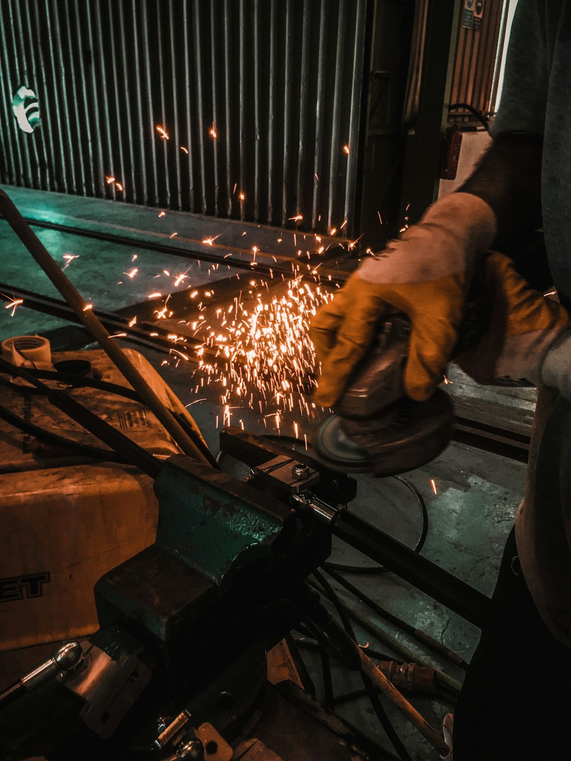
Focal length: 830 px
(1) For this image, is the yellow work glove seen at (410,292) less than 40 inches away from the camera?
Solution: yes
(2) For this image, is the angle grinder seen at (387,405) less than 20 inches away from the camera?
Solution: no
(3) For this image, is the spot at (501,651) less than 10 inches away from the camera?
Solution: no
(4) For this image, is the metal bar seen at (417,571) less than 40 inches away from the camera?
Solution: yes
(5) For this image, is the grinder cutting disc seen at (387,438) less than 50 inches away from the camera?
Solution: yes
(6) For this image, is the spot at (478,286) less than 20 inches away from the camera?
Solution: no
